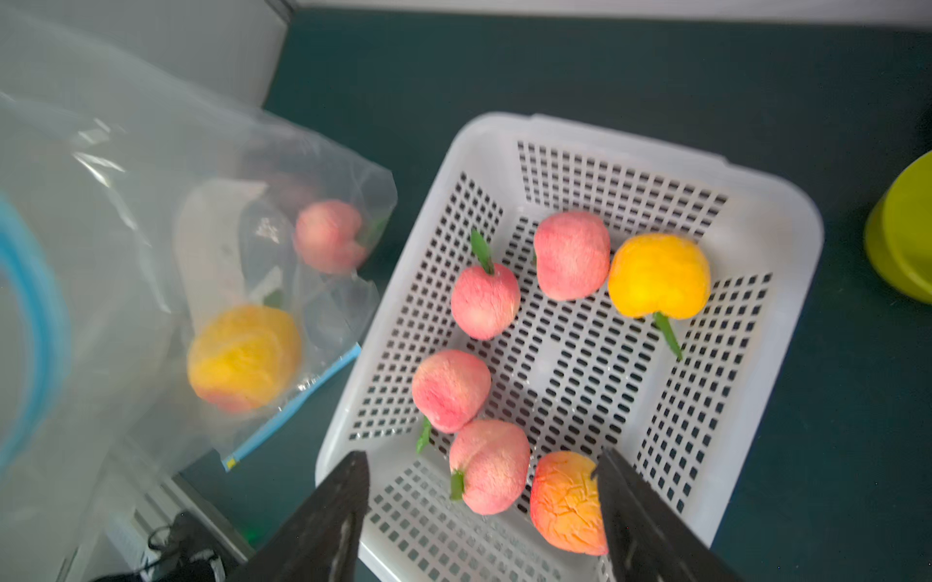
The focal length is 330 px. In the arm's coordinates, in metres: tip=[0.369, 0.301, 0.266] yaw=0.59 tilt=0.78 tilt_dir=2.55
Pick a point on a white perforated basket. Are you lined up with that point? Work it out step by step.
White perforated basket: at (593, 386)
Spot straight below the gripper: (566, 402)
Gap right in the picture ≈ 0.027 m
Gap up in the picture ≈ 0.015 m
Picture right, in the arm's axes = (cos(yaw), sin(yaw)) = (cos(0.59), sin(0.59)) = (0.831, 0.556)
Picture up, in the arm's axes = (-sin(yaw), cos(yaw)) = (-0.556, 0.831)
Move = gap right × picture right + gap up × picture up = 0.027 × (0.831, 0.556) + 0.015 × (-0.556, 0.831) = (0.014, 0.027) m
Target = tip + move = (0.369, 0.301) + (0.014, 0.027) = (0.383, 0.328) m
Length of the move = √(0.014² + 0.027²) = 0.030 m
Lined up (within 0.02 m)? 0.030 ≥ 0.02, so no
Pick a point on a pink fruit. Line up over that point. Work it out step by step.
Pink fruit: at (571, 239)
Spot straight below the gripper: (566, 402)
Gap right in the picture ≈ 0.019 m
Gap up in the picture ≈ 0.126 m
Picture right, in the arm's axes = (cos(yaw), sin(yaw)) = (cos(0.59), sin(0.59)) = (0.831, 0.556)
Picture up, in the arm's axes = (-sin(yaw), cos(yaw)) = (-0.556, 0.831)
Move = gap right × picture right + gap up × picture up = 0.019 × (0.831, 0.556) + 0.126 × (-0.556, 0.831) = (-0.054, 0.115) m
Target = tip + move = (0.369, 0.301) + (-0.054, 0.115) = (0.315, 0.416) m
Length of the move = √((-0.054)² + 0.115²) = 0.127 m
Lined up before moving (within 0.02 m)? 0.127 ≥ 0.02, so no
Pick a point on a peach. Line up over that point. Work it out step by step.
Peach: at (490, 451)
Spot straight below the gripper: (566, 402)
Gap right in the picture ≈ -0.056 m
Gap up in the picture ≈ -0.033 m
Picture right, in the arm's axes = (cos(yaw), sin(yaw)) = (cos(0.59), sin(0.59)) = (0.831, 0.556)
Picture up, in the arm's axes = (-sin(yaw), cos(yaw)) = (-0.556, 0.831)
Move = gap right × picture right + gap up × picture up = -0.056 × (0.831, 0.556) + (-0.033) × (-0.556, 0.831) = (-0.028, -0.059) m
Target = tip + move = (0.369, 0.301) + (-0.028, -0.059) = (0.341, 0.242) m
Length of the move = √((-0.028)² + (-0.059)²) = 0.065 m
Lined up before moving (within 0.02 m)? 0.065 ≥ 0.02, so no
